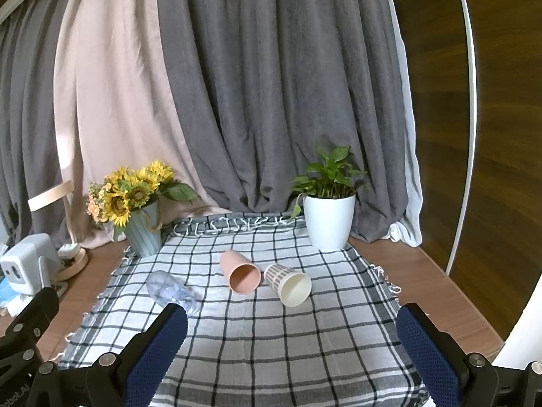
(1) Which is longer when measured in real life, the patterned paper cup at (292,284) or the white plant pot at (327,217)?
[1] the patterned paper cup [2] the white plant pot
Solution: 2
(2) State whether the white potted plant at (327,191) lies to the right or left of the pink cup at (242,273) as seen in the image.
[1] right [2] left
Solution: 1
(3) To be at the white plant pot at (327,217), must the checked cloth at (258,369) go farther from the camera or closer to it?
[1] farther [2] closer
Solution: 1
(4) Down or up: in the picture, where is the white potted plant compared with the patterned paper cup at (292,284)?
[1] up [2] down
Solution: 1
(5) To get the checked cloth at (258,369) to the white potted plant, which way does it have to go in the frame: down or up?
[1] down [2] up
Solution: 2
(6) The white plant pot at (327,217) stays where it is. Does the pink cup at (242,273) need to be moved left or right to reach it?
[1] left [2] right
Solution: 2
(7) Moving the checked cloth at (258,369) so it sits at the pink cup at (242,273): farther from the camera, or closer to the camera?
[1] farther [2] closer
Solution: 1
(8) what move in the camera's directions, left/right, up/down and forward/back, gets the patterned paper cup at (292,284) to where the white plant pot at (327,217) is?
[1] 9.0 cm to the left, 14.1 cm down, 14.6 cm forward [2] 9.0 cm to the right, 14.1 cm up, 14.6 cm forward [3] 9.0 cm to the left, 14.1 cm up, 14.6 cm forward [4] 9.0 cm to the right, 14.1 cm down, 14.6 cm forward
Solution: 2
